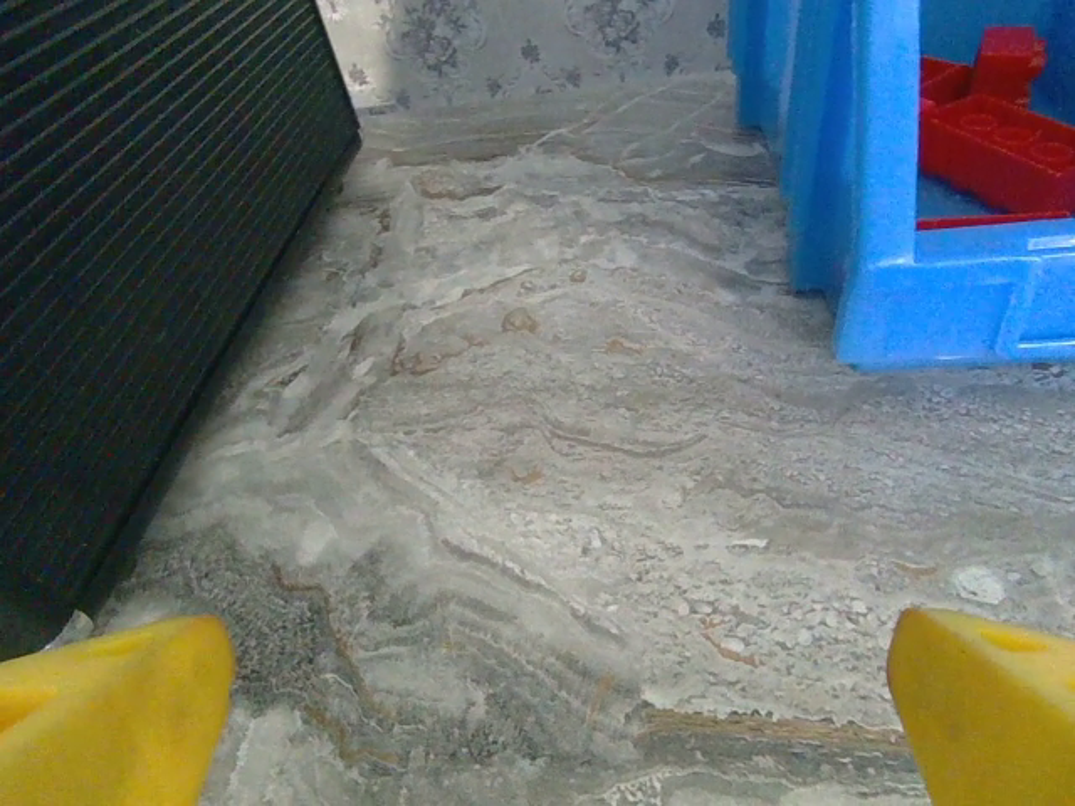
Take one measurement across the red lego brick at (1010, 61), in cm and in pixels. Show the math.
Actual size ≈ 2.6 cm
Edge pixels: (979, 53), (1040, 70)
Size in pixels = √((1040 - 979)² + (70 - 53)²) = 63 px
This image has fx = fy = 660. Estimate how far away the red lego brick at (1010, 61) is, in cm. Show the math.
Depth = focal length · actual size / size in pixels = 660 · 2.6 / 63 = 27.2 cm
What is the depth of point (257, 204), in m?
0.26
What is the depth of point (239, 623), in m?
0.18
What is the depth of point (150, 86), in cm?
20.2
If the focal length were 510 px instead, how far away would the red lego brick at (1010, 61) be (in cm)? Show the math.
Depth = focal length · actual size / size in pixels = 510 · 2.6 / 63 = 21.0 cm
